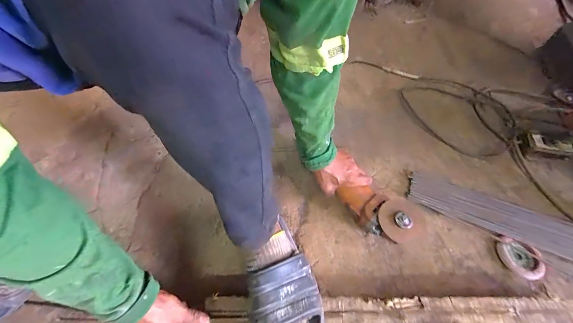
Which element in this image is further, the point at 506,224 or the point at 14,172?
the point at 506,224

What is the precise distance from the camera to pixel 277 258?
0.405 m

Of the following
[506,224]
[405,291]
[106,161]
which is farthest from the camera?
[106,161]

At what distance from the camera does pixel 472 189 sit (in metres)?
0.580

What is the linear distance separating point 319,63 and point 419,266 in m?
0.438

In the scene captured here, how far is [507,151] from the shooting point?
0.638 meters

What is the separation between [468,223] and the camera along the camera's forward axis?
54.0 cm

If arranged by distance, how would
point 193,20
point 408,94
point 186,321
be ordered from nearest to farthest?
point 193,20, point 186,321, point 408,94

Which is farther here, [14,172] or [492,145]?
[492,145]

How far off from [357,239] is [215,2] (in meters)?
0.491

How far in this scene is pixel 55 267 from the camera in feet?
0.889

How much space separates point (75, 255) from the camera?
0.938 ft

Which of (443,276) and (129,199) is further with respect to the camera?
(129,199)

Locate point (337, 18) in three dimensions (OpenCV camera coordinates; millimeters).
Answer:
(56, -157, 280)

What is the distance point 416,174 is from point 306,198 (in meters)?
0.267

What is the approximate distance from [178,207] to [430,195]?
0.560 metres

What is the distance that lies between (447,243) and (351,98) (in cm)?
41.5

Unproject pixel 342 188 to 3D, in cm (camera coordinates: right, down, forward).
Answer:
(11.5, 5.6, 52.4)

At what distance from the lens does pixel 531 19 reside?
0.906m

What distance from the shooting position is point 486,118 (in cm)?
69.0

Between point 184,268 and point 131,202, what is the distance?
19.4 centimetres

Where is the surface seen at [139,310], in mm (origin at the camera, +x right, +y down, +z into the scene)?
(-192, 194, 331)

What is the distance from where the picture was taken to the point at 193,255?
1.671 feet
